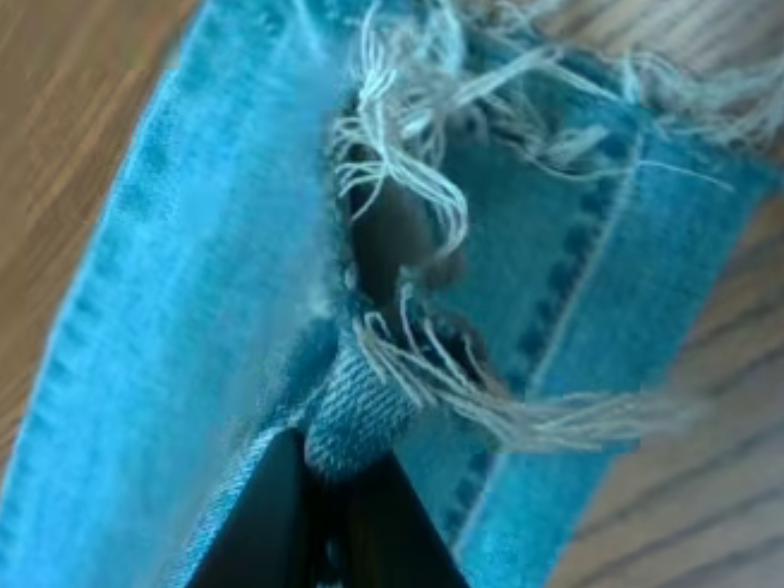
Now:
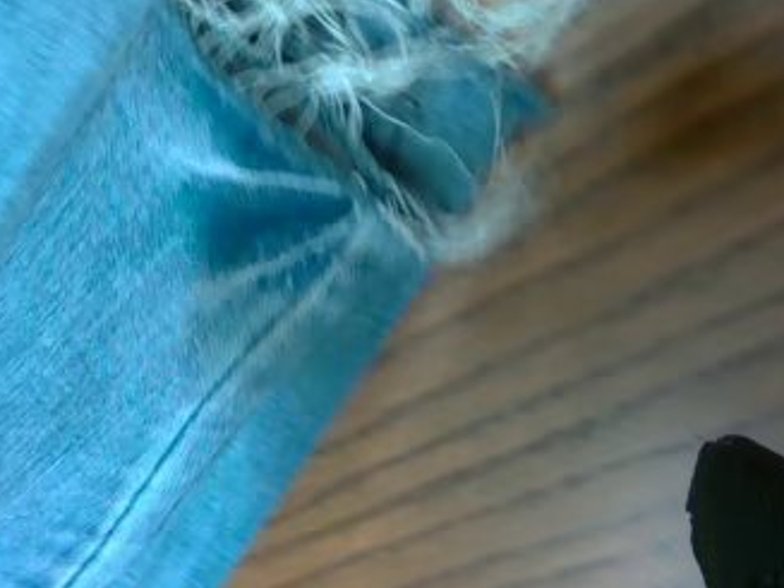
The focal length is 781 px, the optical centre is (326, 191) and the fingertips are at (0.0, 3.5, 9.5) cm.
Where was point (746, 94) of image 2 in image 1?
out of view
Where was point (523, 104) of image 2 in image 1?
[765, 179]
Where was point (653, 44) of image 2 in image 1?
out of view
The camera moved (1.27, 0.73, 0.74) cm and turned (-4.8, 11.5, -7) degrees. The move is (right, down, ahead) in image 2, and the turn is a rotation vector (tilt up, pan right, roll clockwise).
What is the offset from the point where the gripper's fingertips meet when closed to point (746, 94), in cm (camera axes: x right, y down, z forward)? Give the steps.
Same point in image 1: out of view, so can't triangulate
Estimated depth: about 12.8 cm
Right of the camera = (x - centre x) * depth / focal length = (746 - 326) * 12.8 / 781 = 6.9 cm
Down from the camera = (y - centre y) * depth / focal length = (94 - 191) * 12.8 / 781 = -1.6 cm
Offset = (right, down, depth) - fingertips = (6.9, -1.6, 12.8) - (0.0, 3.5, 9.5) = (6.9, -5.1, 3.3) cm
Between the fingers? no
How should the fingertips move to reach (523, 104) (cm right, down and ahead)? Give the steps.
Same point in image 1: (765, 179)
Lens distortion: small
With the camera's turn undone = (765, 179) rotated by (4.8, -11.5, 7) degrees = (580, 157)
Shift in x = 580 - 523 = 57 px
Pixels from centre = 580 - 326 = 254 px
Depth = (focal length * move right - pixels from centre * move ahead) / shift = (781 * 1.27 - 254 * 0.74) / 57 = (991.87 - 187.96) / 57 = 803.91 / 57 = 14.1 cm
Right of the camera = (x - centre x) * depth / focal length = (523 - 326) * 14.1 / 781 = 3.6 cm
Down from the camera = (y - centre y) * depth / focal length = (104 - 191) * 14.1 / 781 = -1.6 cm
Offset = (right, down, depth) - fingertips = (3.6, -1.6, 14.1) - (0.0, 3.5, 9.5) = (3.6, -5.1, 4.6) cm
Between the fingers? no
